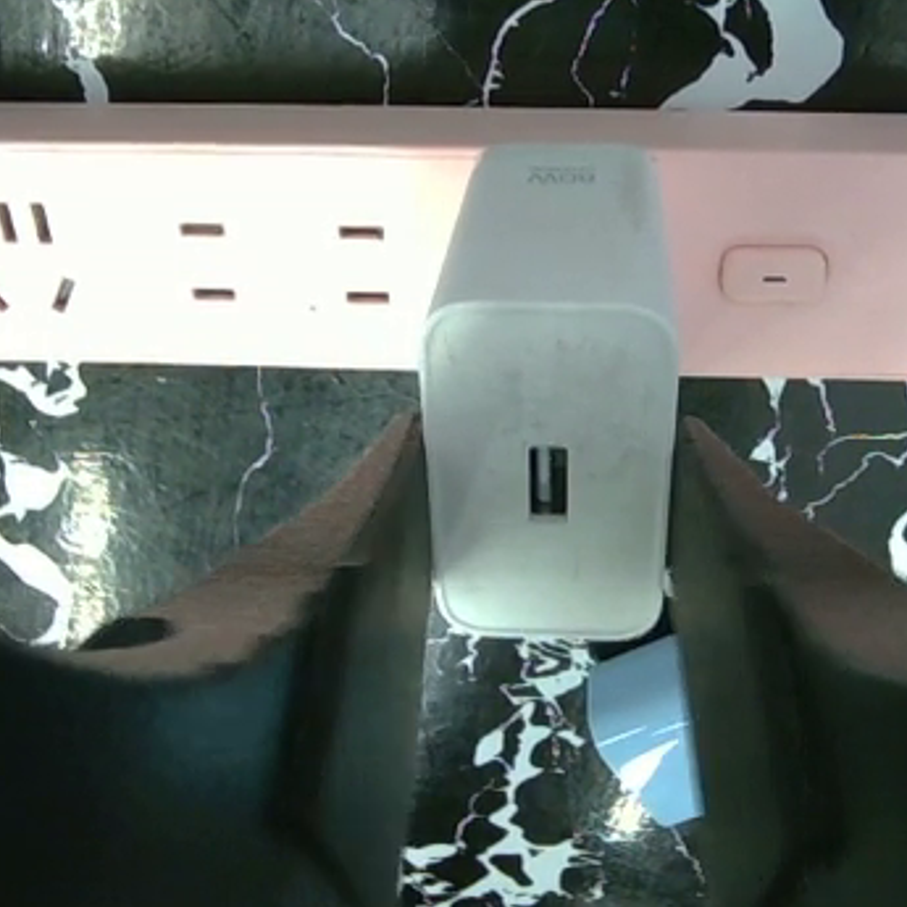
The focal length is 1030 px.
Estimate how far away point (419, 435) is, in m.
0.134
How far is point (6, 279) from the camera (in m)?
0.185
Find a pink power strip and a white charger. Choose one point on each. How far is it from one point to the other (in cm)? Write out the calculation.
Pink power strip: at (22, 232), depth ≈ 18.0 cm
White charger: at (548, 369), depth ≈ 12.1 cm
Difference across the image ≈ 9.5 cm
Depth difference = 18.0 - 12.1 = 5.9 cm
Distance = √(difference across the image² + depth difference²) = √(9.5² + 5.9²) = 11.2 cm
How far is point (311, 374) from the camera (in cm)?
22.5
